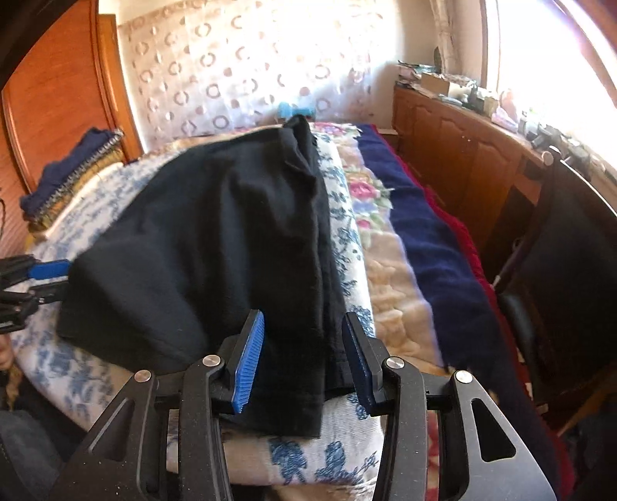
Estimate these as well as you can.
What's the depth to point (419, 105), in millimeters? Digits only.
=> 1292
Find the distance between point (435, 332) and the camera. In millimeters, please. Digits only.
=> 379
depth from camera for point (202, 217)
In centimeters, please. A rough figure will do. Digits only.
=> 19
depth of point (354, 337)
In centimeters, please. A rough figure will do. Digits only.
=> 9
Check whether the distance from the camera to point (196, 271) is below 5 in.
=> Nope
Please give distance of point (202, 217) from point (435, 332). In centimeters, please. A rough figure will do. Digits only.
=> 42
